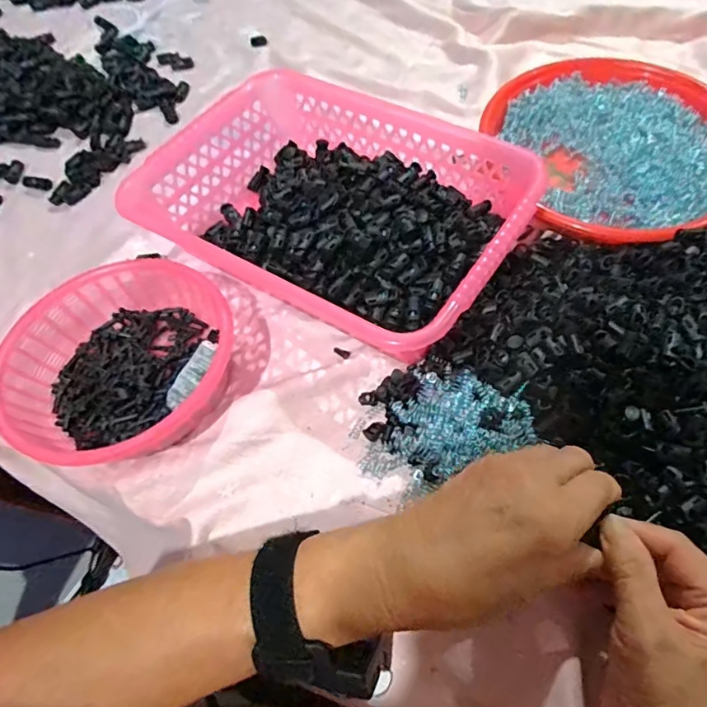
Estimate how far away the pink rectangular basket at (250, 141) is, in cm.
43.6
